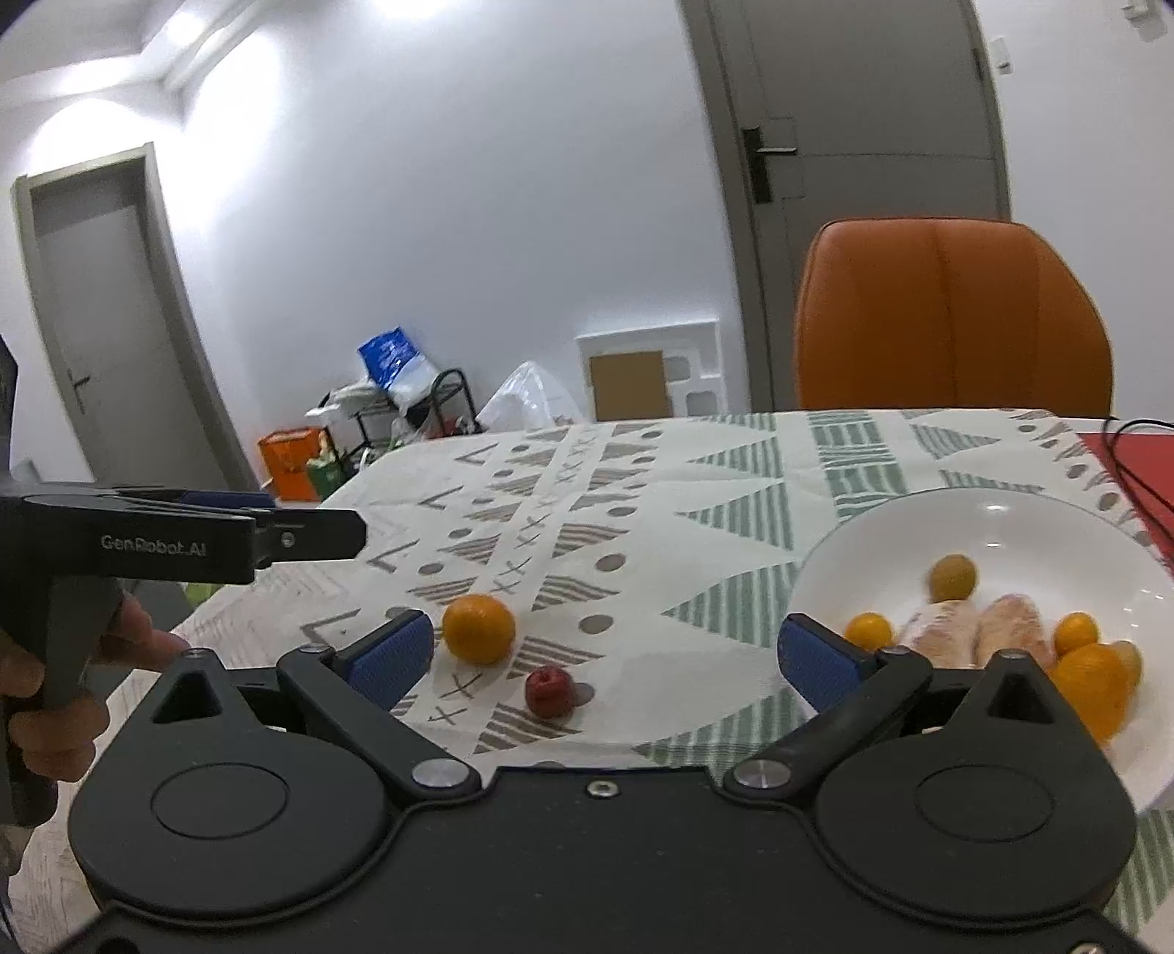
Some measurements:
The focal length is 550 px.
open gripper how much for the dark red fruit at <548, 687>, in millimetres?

23

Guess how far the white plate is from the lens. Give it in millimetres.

213

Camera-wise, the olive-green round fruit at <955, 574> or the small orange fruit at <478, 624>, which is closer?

olive-green round fruit

